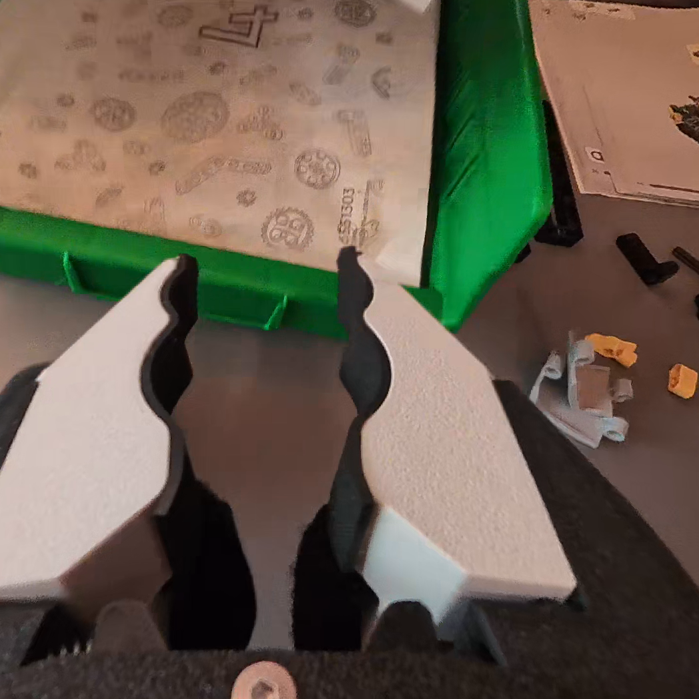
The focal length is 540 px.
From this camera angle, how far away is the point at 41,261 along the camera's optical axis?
0.174 m

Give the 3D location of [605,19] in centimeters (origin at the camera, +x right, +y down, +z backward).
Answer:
(17.9, -24.1, -40.9)

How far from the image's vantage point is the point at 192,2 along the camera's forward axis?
0.781 ft

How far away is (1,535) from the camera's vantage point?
63 millimetres

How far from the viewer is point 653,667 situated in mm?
63

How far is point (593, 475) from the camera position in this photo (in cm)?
8.5

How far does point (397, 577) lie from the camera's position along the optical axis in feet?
0.238

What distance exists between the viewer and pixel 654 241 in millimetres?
325

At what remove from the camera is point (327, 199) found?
0.216m

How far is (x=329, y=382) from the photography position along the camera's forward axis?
9.16 inches
